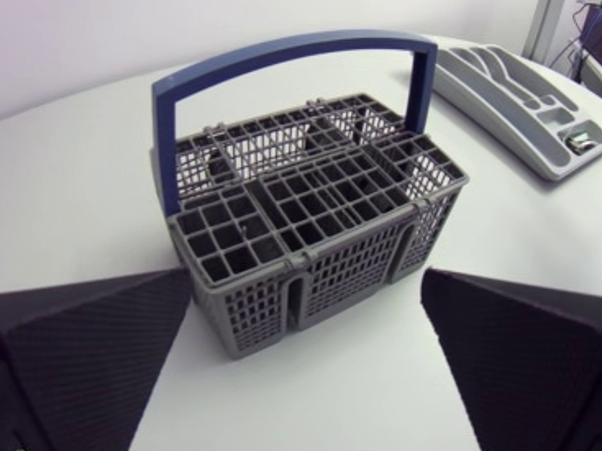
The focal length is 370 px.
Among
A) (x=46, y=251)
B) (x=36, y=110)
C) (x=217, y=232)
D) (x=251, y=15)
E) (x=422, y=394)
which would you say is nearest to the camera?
(x=217, y=232)

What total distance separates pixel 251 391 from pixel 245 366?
22mm

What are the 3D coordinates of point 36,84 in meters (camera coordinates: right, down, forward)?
(-0.489, -0.243, 0.521)

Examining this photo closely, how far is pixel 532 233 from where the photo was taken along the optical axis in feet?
1.305

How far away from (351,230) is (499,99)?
0.504 metres

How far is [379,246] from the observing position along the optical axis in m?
0.276

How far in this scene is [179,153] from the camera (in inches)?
11.35

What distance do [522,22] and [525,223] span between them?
1137 mm

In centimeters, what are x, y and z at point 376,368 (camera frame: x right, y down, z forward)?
(6.2, 12.1, 29.3)

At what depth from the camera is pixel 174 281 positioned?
95 millimetres

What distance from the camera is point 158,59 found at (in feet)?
2.047

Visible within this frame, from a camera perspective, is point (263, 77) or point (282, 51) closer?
point (282, 51)

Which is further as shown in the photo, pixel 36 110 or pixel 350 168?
pixel 36 110

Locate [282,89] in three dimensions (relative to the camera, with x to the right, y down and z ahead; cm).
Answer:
(-3.1, -22.5, 58.8)

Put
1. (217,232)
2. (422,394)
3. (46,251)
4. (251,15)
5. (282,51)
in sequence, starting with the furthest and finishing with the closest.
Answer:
(251,15) > (46,251) > (422,394) > (217,232) > (282,51)

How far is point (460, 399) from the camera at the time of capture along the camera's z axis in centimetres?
27.1

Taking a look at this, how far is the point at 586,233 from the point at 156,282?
52.9 centimetres

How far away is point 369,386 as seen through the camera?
28.1 centimetres

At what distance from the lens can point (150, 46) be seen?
0.595 m

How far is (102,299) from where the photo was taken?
0.207 feet

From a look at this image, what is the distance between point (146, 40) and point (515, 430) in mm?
727

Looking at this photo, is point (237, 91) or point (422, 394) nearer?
point (422, 394)

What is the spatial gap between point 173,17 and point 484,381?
2.324 ft
